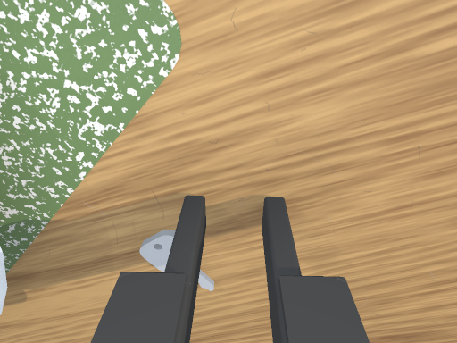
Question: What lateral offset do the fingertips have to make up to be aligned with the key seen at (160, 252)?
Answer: left by 1.4 inches

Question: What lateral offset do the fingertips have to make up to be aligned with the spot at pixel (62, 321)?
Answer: left by 4.2 inches

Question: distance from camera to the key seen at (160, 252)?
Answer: 5.2 inches

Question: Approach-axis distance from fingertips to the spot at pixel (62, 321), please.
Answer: 0.2 inches

